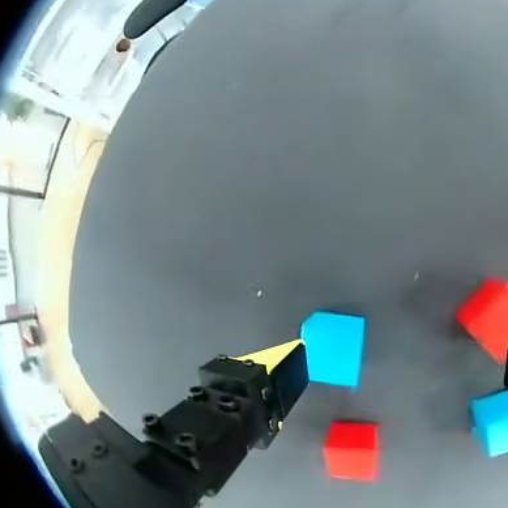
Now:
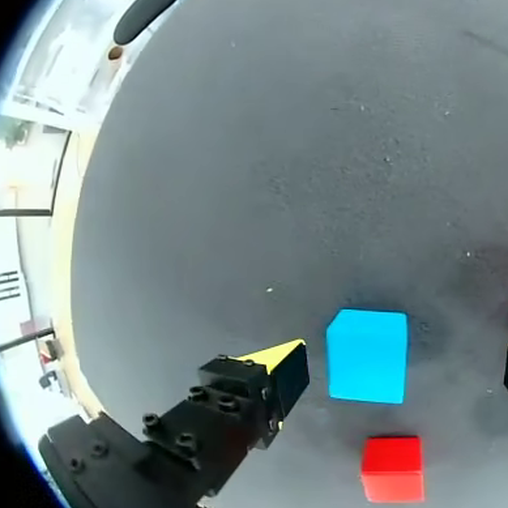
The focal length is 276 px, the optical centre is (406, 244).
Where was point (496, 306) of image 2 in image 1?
[439, 317]
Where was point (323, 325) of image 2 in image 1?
[298, 324]
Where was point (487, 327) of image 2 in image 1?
[431, 334]
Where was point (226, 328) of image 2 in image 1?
[218, 321]
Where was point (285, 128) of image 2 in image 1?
[277, 159]
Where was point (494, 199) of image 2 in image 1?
[442, 230]
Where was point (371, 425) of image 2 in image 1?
[334, 410]
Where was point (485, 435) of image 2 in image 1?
[431, 428]
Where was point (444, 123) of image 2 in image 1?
[407, 165]
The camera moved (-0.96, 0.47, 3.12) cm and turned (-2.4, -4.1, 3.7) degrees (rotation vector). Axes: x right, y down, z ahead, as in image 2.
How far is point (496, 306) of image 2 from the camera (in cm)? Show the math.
Same point in image 1: (439, 317)
Lens distortion: too large to triangulate
Depth ≈ 12.3 cm
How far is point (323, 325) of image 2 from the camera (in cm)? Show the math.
Same point in image 1: (298, 324)
Lens distortion: too large to triangulate
Depth ≈ 12.3 cm
